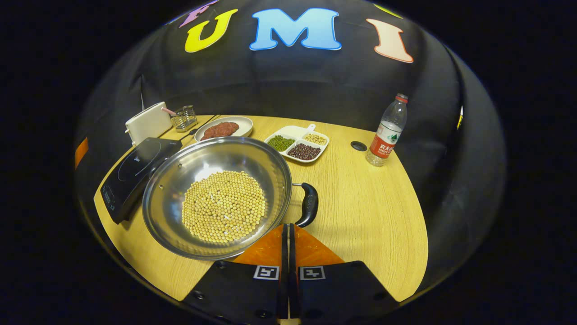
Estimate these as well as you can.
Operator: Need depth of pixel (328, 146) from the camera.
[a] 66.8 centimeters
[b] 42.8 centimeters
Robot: b
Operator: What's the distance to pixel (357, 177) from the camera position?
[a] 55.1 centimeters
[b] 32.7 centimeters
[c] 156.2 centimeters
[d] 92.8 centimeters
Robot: b
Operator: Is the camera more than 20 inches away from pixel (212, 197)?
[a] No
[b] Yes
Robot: a
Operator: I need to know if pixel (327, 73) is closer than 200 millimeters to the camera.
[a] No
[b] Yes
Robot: a
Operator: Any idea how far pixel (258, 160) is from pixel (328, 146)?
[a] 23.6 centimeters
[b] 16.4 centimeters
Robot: a
